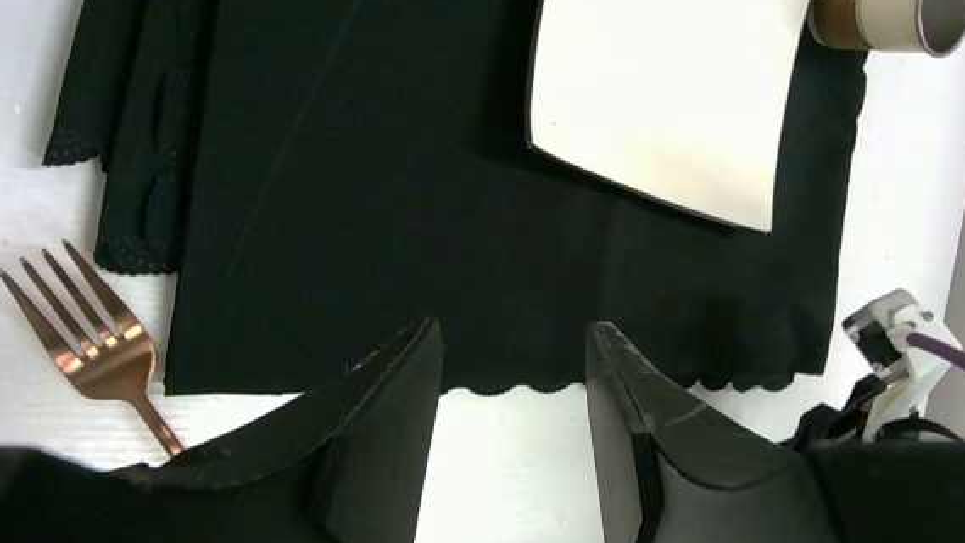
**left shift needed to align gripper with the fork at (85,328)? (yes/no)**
yes

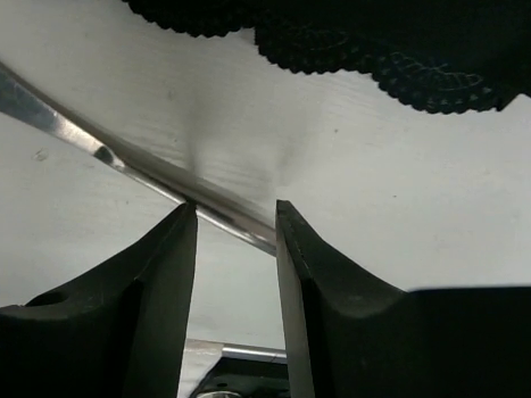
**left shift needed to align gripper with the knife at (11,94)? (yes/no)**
yes

